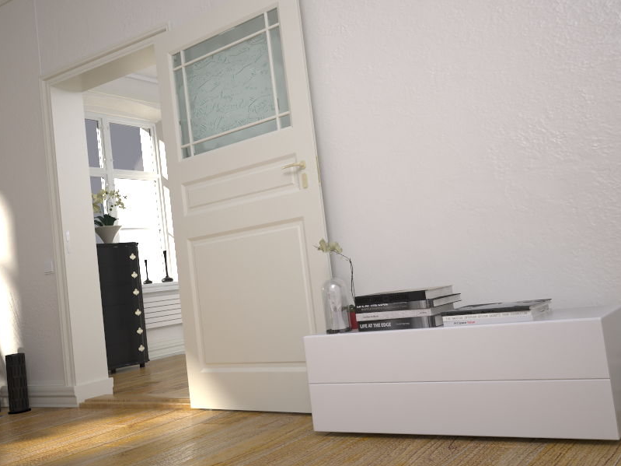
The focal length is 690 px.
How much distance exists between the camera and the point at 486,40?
9.90ft

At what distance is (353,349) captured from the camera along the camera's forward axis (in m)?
2.81

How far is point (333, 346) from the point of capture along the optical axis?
2.86 m

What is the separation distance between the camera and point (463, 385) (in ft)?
8.36

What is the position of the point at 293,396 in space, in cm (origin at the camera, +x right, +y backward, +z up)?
(-8, -343, -81)

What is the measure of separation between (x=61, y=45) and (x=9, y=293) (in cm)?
181

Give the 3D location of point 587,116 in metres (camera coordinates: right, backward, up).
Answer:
(1.13, -2.79, 0.47)

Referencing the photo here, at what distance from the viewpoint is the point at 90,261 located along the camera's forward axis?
4804 millimetres

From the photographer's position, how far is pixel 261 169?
3.55 m

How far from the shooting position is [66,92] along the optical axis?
15.8 ft

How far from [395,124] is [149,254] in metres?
5.58

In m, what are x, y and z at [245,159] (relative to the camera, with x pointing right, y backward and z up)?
(-0.34, -3.60, 0.39)

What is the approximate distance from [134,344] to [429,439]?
4.42m

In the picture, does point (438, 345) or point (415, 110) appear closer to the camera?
point (438, 345)

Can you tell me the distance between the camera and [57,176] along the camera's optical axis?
4673 mm

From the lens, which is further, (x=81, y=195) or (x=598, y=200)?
(x=81, y=195)

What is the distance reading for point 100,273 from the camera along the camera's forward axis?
20.8 feet

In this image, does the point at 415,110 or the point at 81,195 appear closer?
the point at 415,110

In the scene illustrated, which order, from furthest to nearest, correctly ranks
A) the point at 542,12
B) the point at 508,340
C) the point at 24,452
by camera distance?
the point at 24,452 → the point at 542,12 → the point at 508,340

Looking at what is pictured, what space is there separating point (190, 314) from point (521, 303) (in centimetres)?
199

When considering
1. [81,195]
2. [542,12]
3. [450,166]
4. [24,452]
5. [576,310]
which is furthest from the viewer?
[81,195]

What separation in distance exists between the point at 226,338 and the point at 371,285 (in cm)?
90

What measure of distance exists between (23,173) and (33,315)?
3.31 feet
